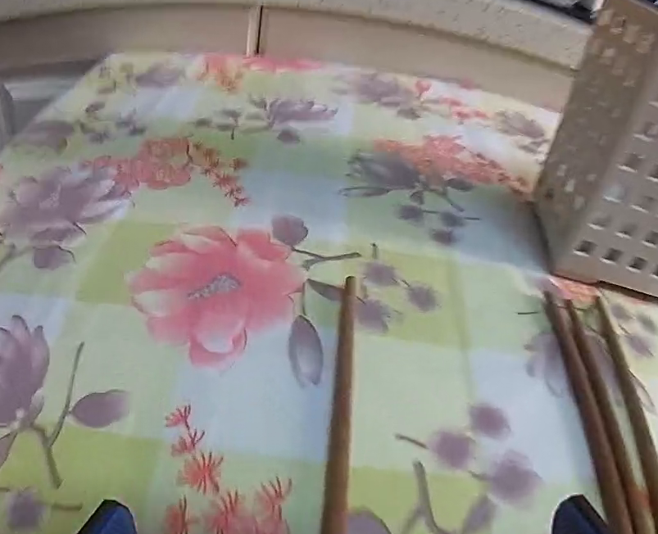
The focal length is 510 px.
Operator: Does the gap between the lens and the spot at (337, 281) exceed 16 cm? (yes/no)
Robot: Yes.
Operator: How much distance lies between the spot at (297, 110) and the spot at (53, 369), point to point? (in cm)
Robot: 25.4 cm.
Operator: distance from camera to the spot at (53, 369)? (in cm)
Robot: 17.3 cm.
Operator: Depth to the spot at (498, 134), please. (in cm)
Robot: 38.4 cm.
Operator: Need the farther of the spot at (406, 508) and the spot at (297, 110) from the camera.
Robot: The spot at (297, 110).
Operator: Estimate the camera's range to the spot at (458, 214). (in cm)
Robot: 28.1 cm.
Operator: What's the depth to the spot at (458, 63)? (in cm)
Robot: 43.6 cm.
Operator: From the spot at (406, 508), how far is the spot at (458, 63)? (in cm)
Robot: 40.5 cm.
